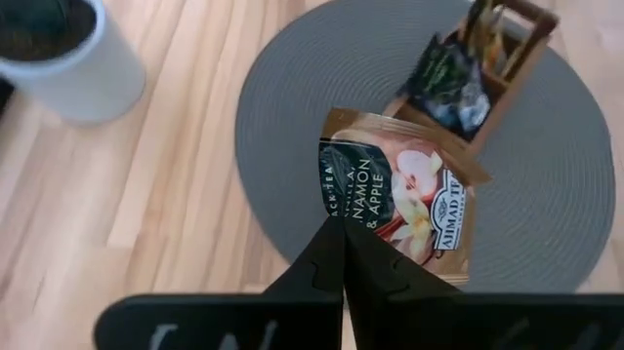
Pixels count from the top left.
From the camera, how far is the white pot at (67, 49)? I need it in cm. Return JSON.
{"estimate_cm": 24.5}

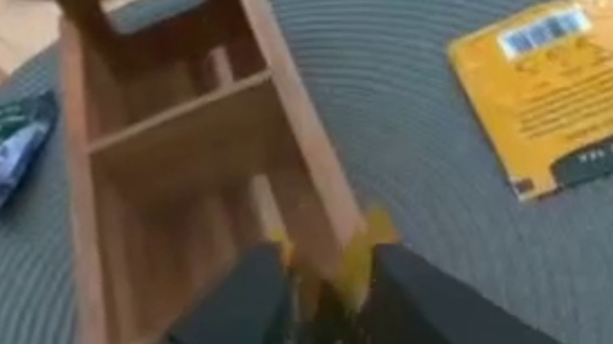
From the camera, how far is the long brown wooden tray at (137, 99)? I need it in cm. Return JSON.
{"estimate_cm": 29.2}

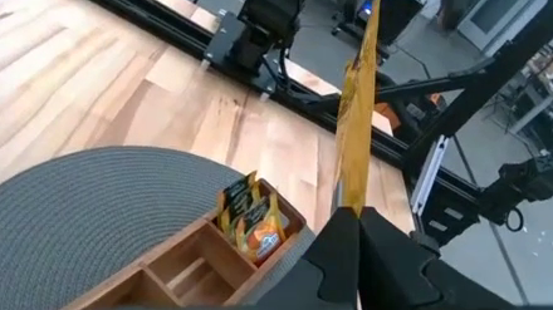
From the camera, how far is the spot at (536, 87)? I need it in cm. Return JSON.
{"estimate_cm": 457.4}

